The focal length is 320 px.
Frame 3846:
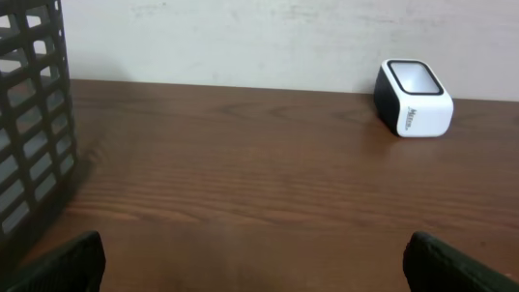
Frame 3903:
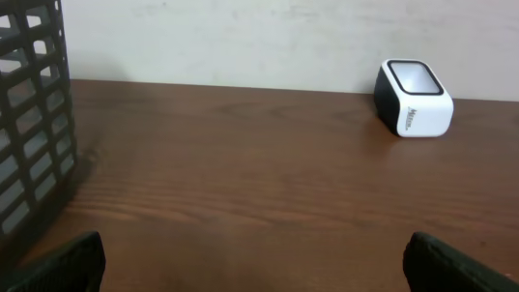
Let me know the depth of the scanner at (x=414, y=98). 458 mm.
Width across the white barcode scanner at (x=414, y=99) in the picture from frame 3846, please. 116 mm.
